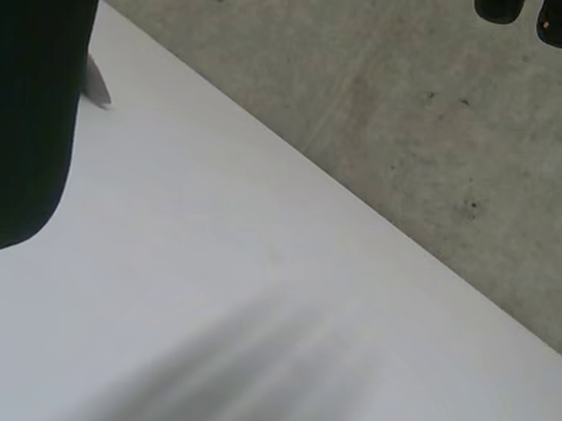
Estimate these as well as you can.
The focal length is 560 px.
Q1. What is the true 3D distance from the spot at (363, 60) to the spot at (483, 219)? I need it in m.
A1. I'd say 0.23 m.

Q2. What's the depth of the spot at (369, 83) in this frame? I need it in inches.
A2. That's 26 in.

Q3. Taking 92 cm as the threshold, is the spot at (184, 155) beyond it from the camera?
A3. no

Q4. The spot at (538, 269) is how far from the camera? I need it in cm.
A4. The depth is 61 cm.

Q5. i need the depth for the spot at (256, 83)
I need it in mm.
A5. Looks like 731 mm.

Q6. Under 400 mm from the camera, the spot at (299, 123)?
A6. no

